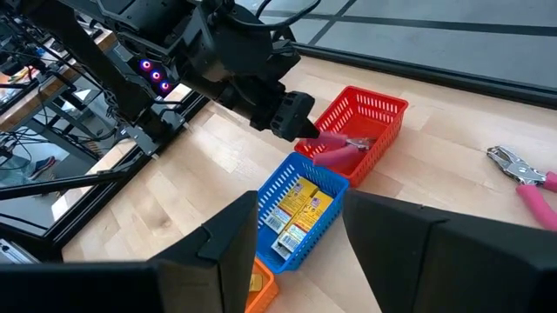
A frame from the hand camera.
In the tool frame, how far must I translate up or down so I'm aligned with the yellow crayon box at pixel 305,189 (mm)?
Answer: down 155
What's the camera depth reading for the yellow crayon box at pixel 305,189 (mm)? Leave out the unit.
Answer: 453
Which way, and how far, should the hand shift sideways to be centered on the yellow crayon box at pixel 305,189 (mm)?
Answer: right 33
